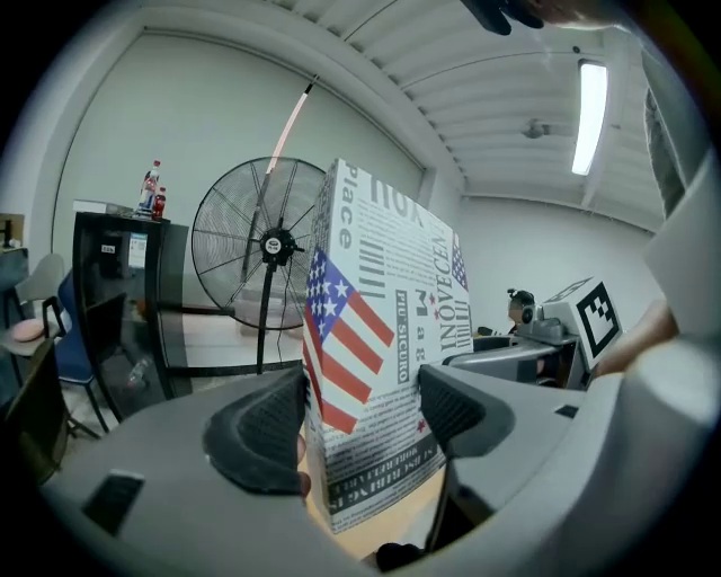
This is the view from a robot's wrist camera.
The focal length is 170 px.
**Question:** Find the distance between the large standing fan near (265, 242) and the spot at pixel (217, 267). Measure in metres. Number only.
**Answer:** 0.22

**Question:** Of the spot at pixel (227, 316) and the large standing fan near (265, 242), which sits deeper in the scene?
**Answer:** spot at pixel (227, 316)

**Question:** How far off is the spot at pixel (227, 316) from the spot at pixel (473, 316)? Measure in metres. Number only.
**Answer:** 2.96

